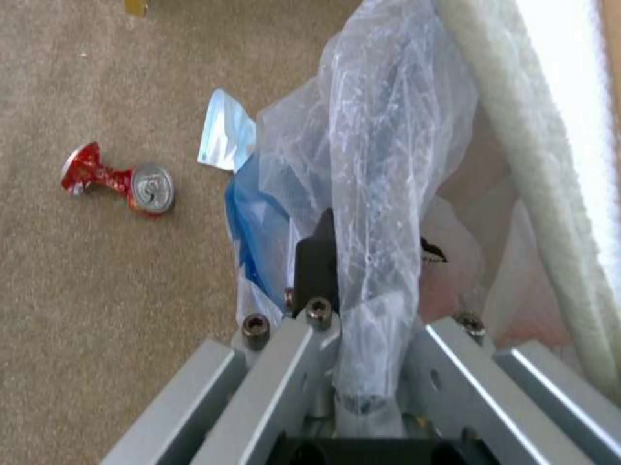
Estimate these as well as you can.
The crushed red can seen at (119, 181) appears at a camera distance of 415 millimetres.
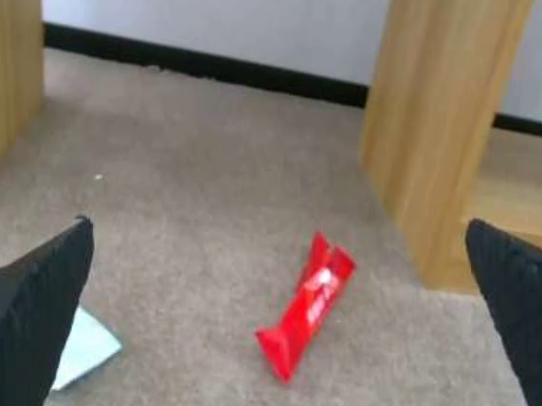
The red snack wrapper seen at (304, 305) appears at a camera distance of 571 millimetres.
